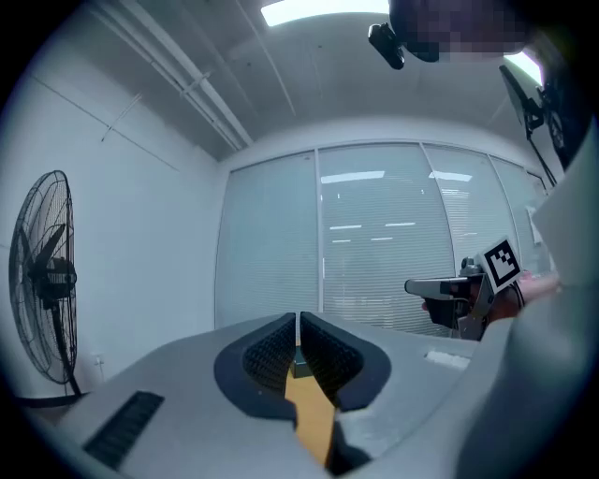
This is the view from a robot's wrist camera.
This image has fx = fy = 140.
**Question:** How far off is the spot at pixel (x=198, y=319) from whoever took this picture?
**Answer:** about 1.15 m

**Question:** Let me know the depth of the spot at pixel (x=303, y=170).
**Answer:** about 1.33 m

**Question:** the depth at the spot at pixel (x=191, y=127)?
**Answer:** about 1.27 m

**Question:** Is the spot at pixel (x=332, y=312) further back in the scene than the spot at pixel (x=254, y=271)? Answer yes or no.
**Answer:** no

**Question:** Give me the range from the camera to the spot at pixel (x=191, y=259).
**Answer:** about 1.23 m

